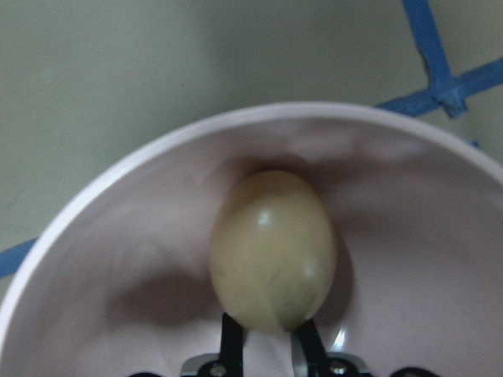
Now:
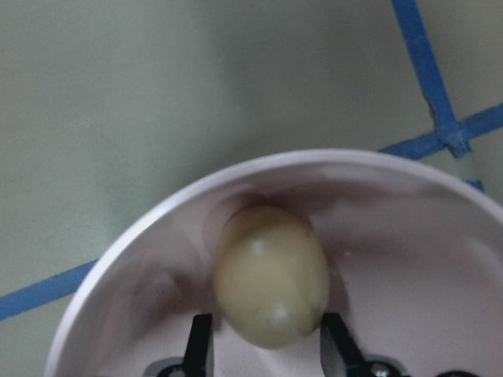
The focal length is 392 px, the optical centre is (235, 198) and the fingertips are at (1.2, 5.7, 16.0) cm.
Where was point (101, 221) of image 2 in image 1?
[67, 185]
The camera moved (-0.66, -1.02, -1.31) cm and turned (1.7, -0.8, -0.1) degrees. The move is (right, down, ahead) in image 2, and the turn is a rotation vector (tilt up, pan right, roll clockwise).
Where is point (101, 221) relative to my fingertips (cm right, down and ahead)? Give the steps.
Match in image 1: (67, 185)
Lens distortion: small
Corrected for the turn = (67, 185) rotated by (-1.7, 0.8, 0.1) degrees = (74, 196)
Disparity in x = 74 − 101 = -27 px
Pixels from centre = 74 − 235 = -161 px
Depth = (focal length × move right − pixels from centre × move ahead) / disparity = (392 × (-0.66) − (-161) × (-1.31)) / (-27) = (-258.72 − 210.91) / (-27) = -469.63 / (-27) = 17.4 cm
Right of the camera = (x − centre x) × depth / focal length = (101 − 235) × 17.4 / 392 = -5.9 cm
Down from the camera = (y − centre y) × depth / focal length = (221 − 198) × 17.4 / 392 = 1.0 cm
From the fingertips = (right, down, depth) − fingertips = (-5.9, 1.0, 17.4) − (1.2, 5.7, 16.0) = (-7.1, -4.7, 1.4) cm
Between the fingers? no
